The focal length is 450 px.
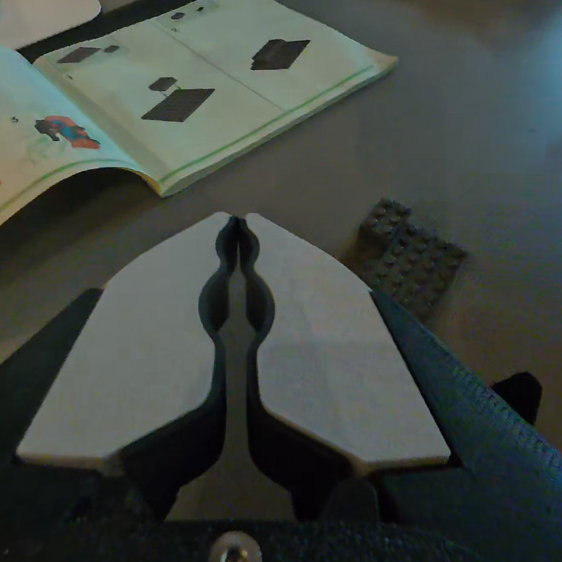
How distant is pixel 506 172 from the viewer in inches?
10.44

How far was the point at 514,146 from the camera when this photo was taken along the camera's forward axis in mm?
278

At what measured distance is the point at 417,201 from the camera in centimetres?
25.2

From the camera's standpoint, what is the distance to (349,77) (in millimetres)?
309

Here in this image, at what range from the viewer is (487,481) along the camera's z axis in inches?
2.60

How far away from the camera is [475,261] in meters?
0.231

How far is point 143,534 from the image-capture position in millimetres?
52

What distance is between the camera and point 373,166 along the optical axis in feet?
0.869

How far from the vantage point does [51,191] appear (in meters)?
0.246

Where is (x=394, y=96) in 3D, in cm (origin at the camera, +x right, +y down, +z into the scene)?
(7.5, -12.7, 30.3)
